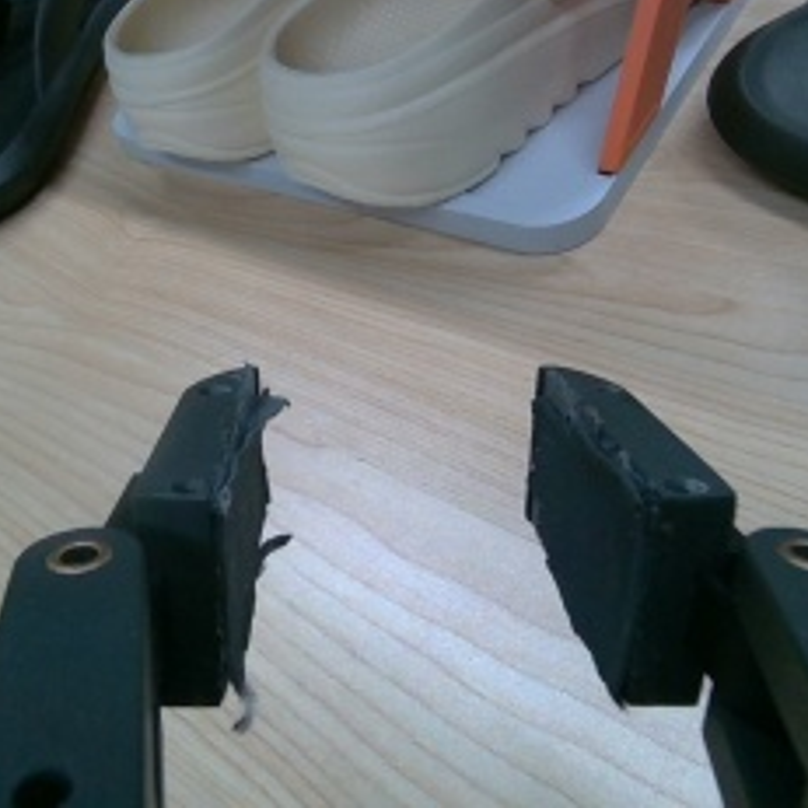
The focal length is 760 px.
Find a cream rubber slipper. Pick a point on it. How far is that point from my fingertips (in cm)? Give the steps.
Where the fingertips would meet: at (397, 432), depth: about 11.2 cm
Cream rubber slipper: at (424, 61), depth: about 23.3 cm
Ahead = object depth - fingertip depth = 23.3 - 11.2 = 12.1 cm
Right of the fingertips: about 1.8 cm
Down from the fingertips: about -10.7 cm
Distance = sqrt(ahead^2 + right^2 + down^2) = sqrt(12.1^2 + 1.8^2 + (-10.7)^2) = 16.3 cm
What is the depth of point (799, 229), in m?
0.233
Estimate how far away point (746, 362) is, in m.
0.211
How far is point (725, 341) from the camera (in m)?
0.216
